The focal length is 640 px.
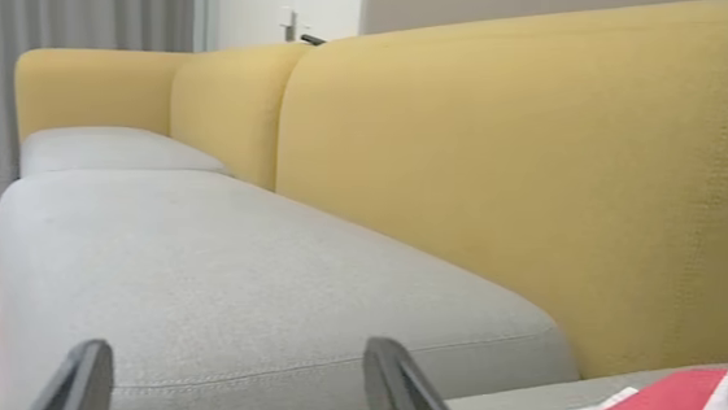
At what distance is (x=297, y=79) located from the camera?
61.52 inches

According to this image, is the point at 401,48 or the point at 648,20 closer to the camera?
the point at 648,20

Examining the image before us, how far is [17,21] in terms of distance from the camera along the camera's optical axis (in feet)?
10.12

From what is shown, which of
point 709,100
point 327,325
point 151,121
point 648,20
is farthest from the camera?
point 151,121

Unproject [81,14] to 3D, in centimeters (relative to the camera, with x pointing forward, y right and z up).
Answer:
(323.5, -145.0, 99.3)

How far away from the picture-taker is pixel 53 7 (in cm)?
316.5

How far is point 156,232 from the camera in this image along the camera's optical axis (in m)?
0.82

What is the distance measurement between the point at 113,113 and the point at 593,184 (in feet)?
7.39

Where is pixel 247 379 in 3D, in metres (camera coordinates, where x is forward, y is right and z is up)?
(0.519, -0.097, -0.147)

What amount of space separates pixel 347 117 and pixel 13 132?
254.6 centimetres

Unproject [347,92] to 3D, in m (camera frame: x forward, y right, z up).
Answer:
(1.333, -0.038, 0.220)

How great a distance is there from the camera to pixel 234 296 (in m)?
0.62

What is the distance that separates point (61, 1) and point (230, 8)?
0.97 m

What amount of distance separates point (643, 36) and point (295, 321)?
0.49 metres

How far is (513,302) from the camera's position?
2.521 feet

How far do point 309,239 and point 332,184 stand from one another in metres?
0.50

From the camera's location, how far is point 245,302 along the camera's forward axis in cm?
61.4

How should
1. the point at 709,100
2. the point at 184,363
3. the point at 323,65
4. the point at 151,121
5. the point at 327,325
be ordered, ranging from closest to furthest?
the point at 184,363
the point at 327,325
the point at 709,100
the point at 323,65
the point at 151,121

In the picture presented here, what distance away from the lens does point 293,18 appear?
2314 mm

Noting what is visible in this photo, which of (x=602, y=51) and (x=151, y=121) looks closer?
(x=602, y=51)

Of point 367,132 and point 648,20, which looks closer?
point 648,20

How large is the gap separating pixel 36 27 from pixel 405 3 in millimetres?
2260

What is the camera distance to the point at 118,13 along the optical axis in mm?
3328
